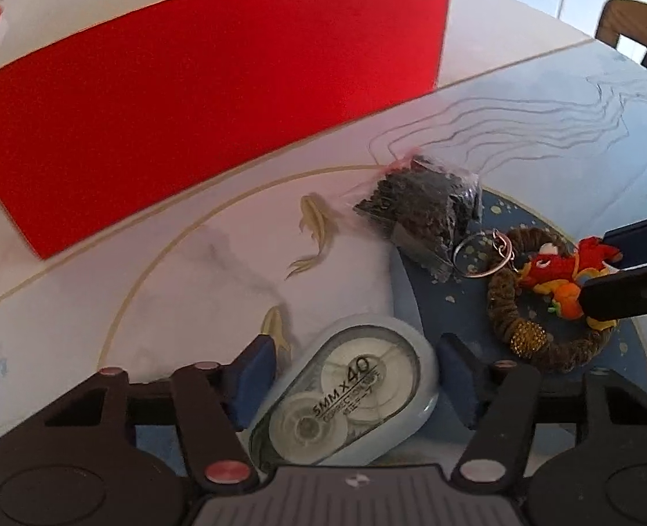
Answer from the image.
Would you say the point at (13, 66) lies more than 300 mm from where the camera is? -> no
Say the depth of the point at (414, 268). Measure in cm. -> Its depth is about 19.8 cm.
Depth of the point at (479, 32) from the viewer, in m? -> 0.359 m, roughly.
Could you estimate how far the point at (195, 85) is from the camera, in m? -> Depth: 0.189 m.
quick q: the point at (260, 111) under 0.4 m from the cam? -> yes
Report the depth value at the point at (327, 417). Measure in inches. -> 5.3 in or so.
